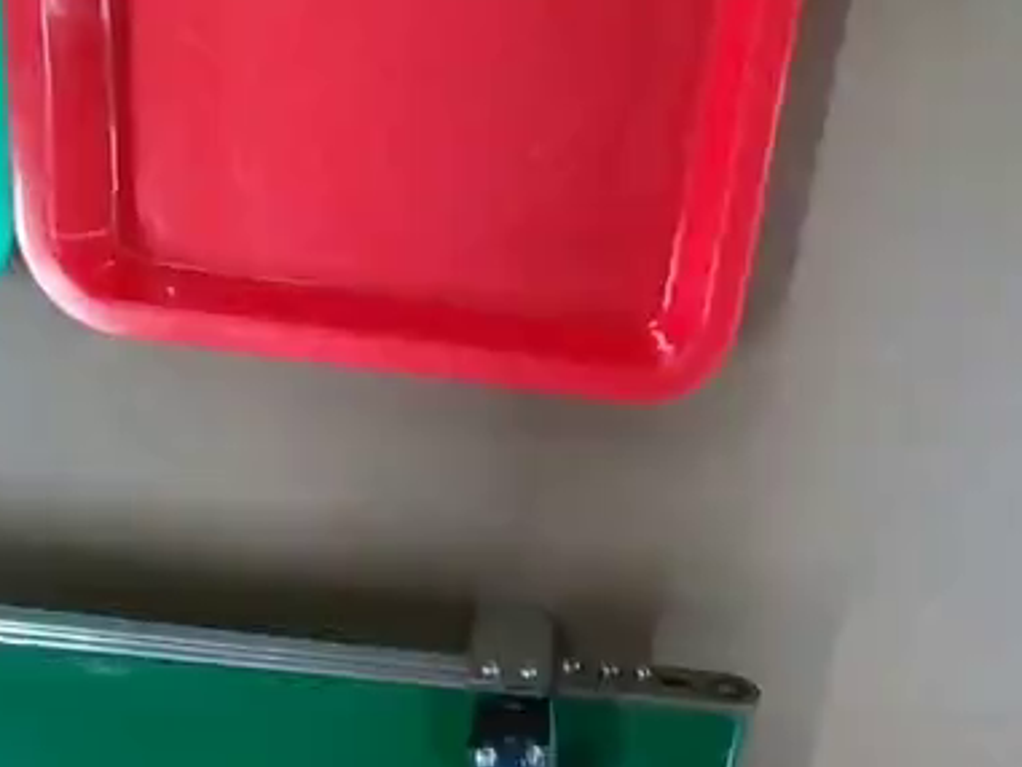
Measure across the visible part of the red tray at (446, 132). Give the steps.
Actual size ≈ 26.3 cm
Edge pixels: (14, 144), (771, 144)
Size in pixels = 771 - 14 = 757 px
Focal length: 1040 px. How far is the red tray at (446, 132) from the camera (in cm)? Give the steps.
Distance = focal length * actual size / size in pixels = 1040 * 26.3 / 757 = 36.1 cm
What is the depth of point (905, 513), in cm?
45.0
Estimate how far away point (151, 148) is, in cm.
38.5
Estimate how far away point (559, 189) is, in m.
0.394
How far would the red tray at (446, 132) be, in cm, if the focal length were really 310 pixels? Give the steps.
Distance = focal length * actual size / size in pixels = 310 * 26.3 / 757 = 10.8 cm
